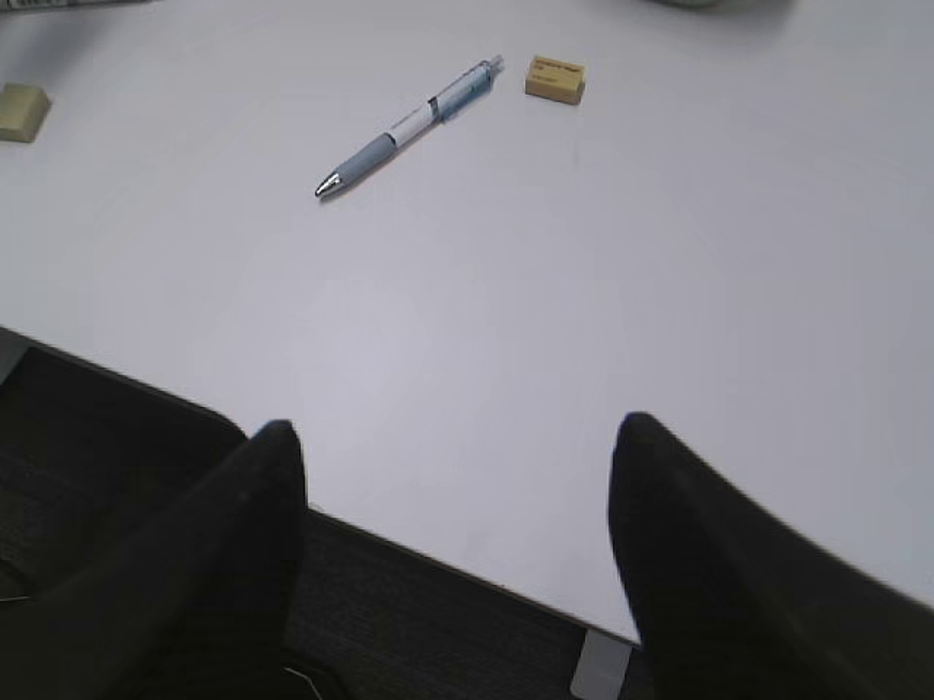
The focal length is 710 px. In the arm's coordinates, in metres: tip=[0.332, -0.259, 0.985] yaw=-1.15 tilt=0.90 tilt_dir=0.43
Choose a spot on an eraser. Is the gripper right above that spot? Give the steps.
Eraser: pixel (559, 80)
Spot straight below the gripper: (460, 666)
Gap right in the picture ≈ 0.062 m
Gap up in the picture ≈ 0.288 m
Picture right, in the arm's axes = (cos(yaw), sin(yaw)) = (cos(-1.15), sin(-1.15)) = (0.408, -0.913)
Picture up, in the arm's axes = (-sin(yaw), cos(yaw)) = (0.913, 0.408)
Move = gap right × picture right + gap up × picture up = 0.062 × (0.408, -0.913) + 0.288 × (0.913, 0.408) = (0.288, 0.061) m
Target = tip + move = (0.332, -0.259) + (0.288, 0.061) = (0.620, -0.198) m
Length of the move = √(0.288² + 0.061²) = 0.294 m
Lined up (within 0.02 m)? 0.294 ≥ 0.02, so no
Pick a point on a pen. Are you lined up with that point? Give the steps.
Pen: pixel (475, 80)
Spot straight below the gripper: (460, 666)
Gap right in the picture ≈ 0.011 m
Gap up in the picture ≈ 0.290 m
Picture right, in the arm's axes = (cos(yaw), sin(yaw)) = (cos(-1.15), sin(-1.15)) = (0.408, -0.913)
Picture up, in the arm's axes = (-sin(yaw), cos(yaw)) = (0.913, 0.408)
Move = gap right × picture right + gap up × picture up = 0.011 × (0.408, -0.913) + 0.290 × (0.913, 0.408) = (0.269, 0.108) m
Target = tip + move = (0.332, -0.259) + (0.269, 0.108) = (0.601, -0.151) m
Length of the move = √(0.269² + 0.108²) = 0.290 m
Lined up (within 0.02 m)? 0.290 ≥ 0.02, so no
